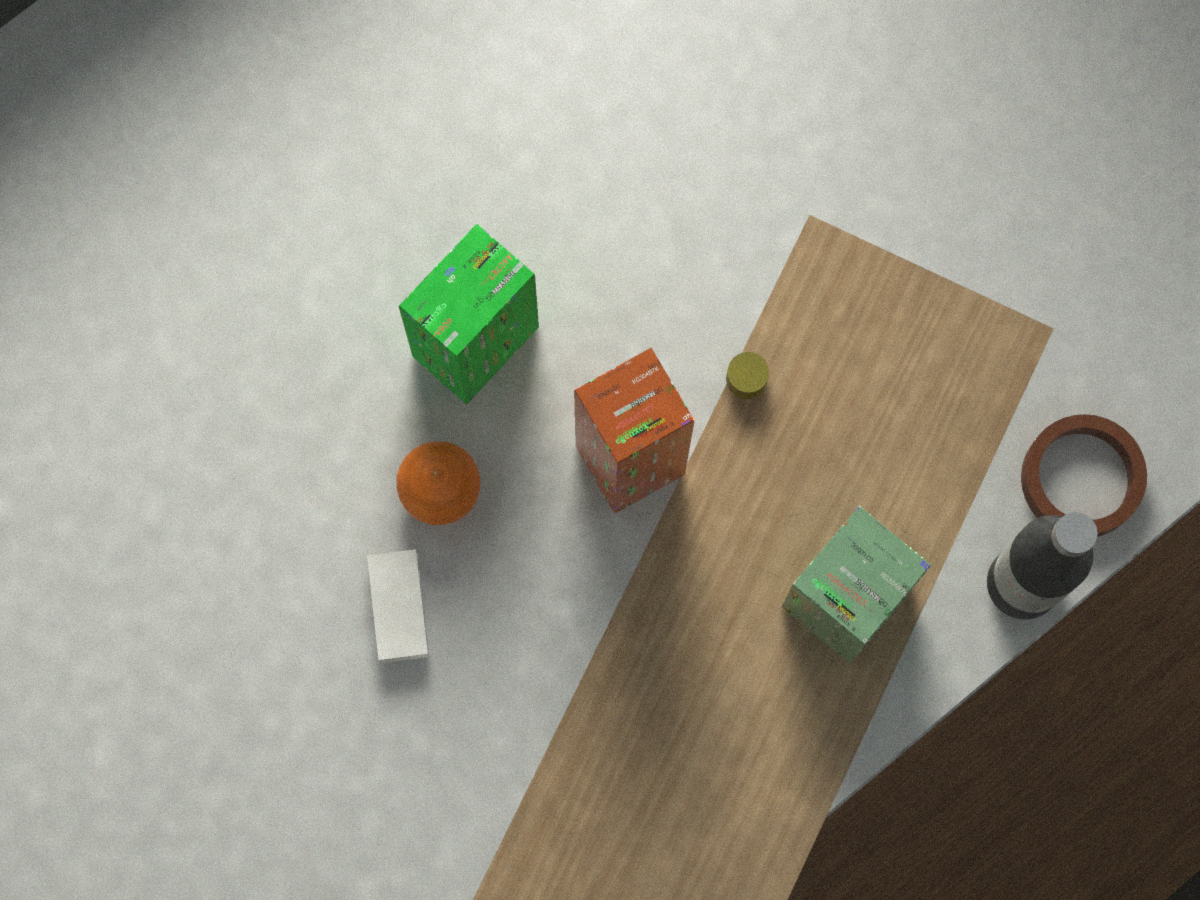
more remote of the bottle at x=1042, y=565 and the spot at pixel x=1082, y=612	The spot at pixel x=1082, y=612.
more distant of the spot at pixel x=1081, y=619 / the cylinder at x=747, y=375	The spot at pixel x=1081, y=619.
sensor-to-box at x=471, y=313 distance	2.0 m.
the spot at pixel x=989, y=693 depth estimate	3.0 m.
